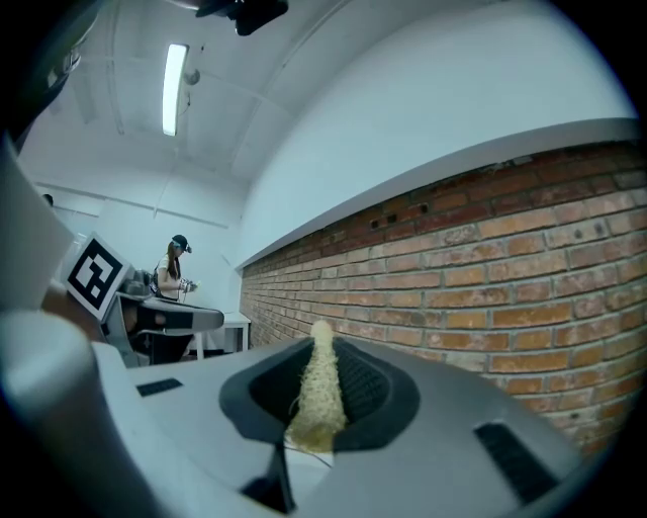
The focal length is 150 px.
How far off is point (411,165) from whoever took this picture? A rough figure will do.
It's about 0.35 m away.

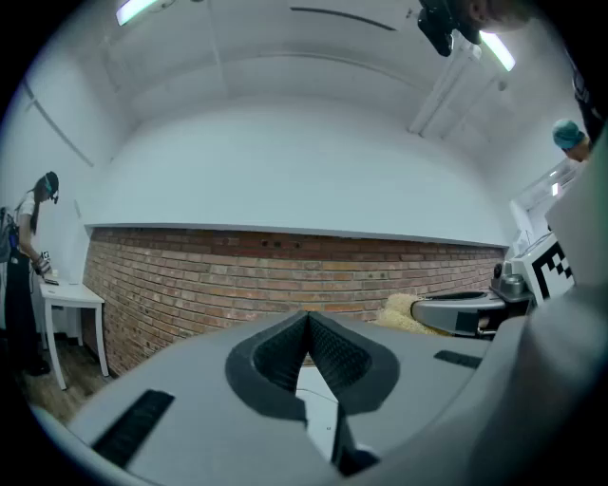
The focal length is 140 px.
How far off is point (403,196) from whoever took this picture? A rough figure will do.
It's about 0.85 m away.

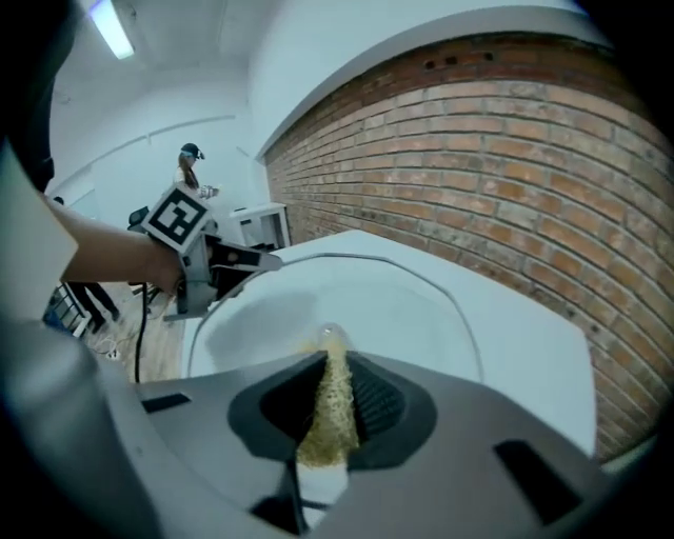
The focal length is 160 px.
How far off is point (472,176) from whoever took this picture? A rough figure will do.
It's about 0.33 m away.

